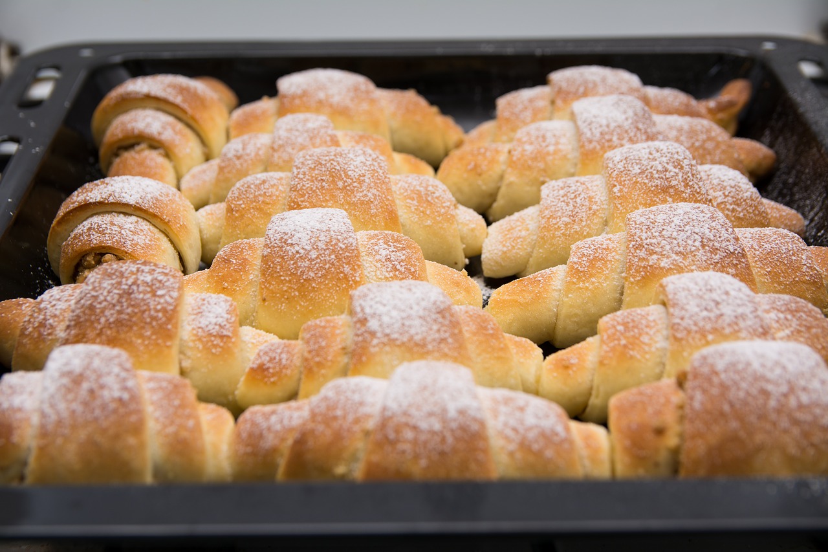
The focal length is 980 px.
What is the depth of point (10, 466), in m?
0.322
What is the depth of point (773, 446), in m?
0.317
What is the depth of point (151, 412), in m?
0.332
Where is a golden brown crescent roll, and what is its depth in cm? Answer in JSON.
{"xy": [417, 433], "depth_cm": 31.7}
